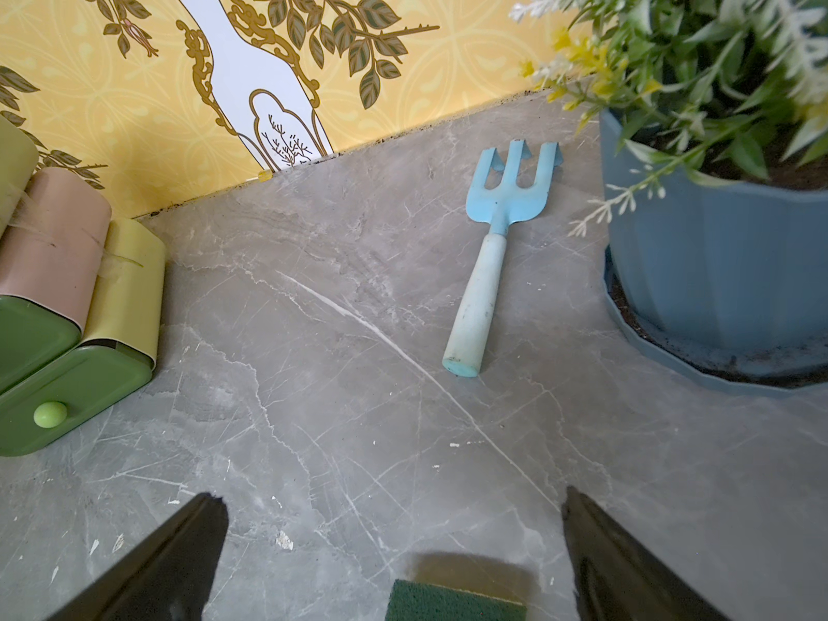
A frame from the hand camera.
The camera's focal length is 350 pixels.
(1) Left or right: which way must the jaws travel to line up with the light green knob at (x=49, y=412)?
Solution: left
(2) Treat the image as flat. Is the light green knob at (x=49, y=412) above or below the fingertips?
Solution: above
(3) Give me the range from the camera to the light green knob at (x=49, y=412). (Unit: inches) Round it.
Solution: 14
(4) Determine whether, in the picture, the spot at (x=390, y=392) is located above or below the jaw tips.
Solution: above
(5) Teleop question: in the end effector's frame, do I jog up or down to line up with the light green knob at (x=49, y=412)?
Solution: down
